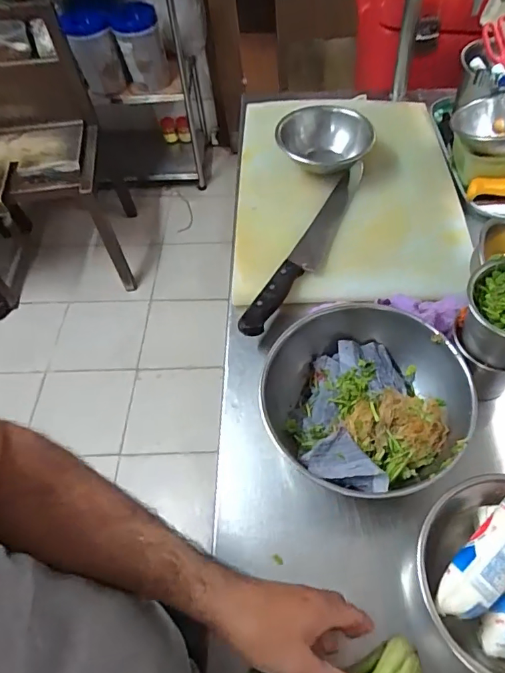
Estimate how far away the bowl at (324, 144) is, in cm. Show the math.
Edge pixels: (275, 138), (375, 138)
Actual size parallel to the image plane ≈ 16.0 cm
Apparent size = 375 - 275 = 100 px
Focal length ≈ 450 px
Depth = focal length * actual size / apparent size = 450 * 16.0 / 100 = 72.0 cm
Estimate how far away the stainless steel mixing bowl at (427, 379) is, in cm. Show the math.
Edge pixels: (260, 400), (477, 400)
Actual size parallel to the image plane ≈ 23.9 cm
Apparent size = 477 - 260 = 217 px
Depth = focal length * actual size / apparent size = 450 * 23.9 / 217 = 49.6 cm
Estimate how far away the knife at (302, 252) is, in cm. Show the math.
Edge pixels: (350, 173), (239, 330)
Actual size parallel to the image plane ≈ 27.2 cm
Apparent size = sqrt((350 - 239)^2 + (330 - 173)^2) = 192 px
Depth = focal length * actual size / apparent size = 450 * 27.2 / 192 = 63.8 cm
